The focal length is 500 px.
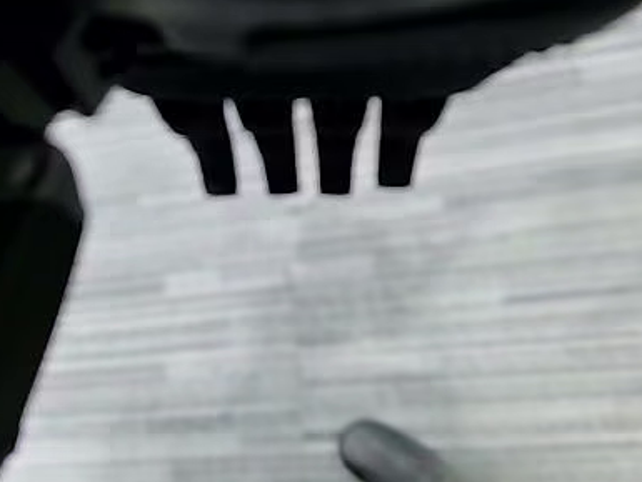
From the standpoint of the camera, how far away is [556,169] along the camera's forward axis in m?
0.61

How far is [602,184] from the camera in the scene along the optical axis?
1.952 ft

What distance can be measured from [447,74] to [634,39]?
69.5cm

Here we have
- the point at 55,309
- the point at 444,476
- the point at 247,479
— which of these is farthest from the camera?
the point at 247,479

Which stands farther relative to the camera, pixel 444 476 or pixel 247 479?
pixel 247 479

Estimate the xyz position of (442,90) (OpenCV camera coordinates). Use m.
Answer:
(0.022, -0.027, 0.088)

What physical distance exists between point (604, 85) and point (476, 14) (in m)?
0.67

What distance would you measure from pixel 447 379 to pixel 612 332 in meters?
0.19

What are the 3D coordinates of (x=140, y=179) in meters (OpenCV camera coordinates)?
(-0.279, -0.095, 0.771)

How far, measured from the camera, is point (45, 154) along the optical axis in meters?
0.07

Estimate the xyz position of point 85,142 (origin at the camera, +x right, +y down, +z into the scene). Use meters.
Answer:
(-0.389, -0.163, 0.822)

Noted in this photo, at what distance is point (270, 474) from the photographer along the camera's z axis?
63.2 cm

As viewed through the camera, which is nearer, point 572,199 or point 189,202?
point 572,199

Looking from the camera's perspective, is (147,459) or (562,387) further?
(147,459)

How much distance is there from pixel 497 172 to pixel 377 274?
19.8cm

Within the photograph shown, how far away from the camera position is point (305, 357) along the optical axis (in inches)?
25.38

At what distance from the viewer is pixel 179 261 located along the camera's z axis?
0.72m

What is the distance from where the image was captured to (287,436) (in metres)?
0.63

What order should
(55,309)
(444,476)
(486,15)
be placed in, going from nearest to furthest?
(486,15) → (55,309) → (444,476)

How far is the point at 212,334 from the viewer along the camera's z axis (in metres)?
0.69

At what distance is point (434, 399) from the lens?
59.6 cm

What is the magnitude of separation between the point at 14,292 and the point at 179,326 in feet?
2.15

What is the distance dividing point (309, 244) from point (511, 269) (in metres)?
0.25
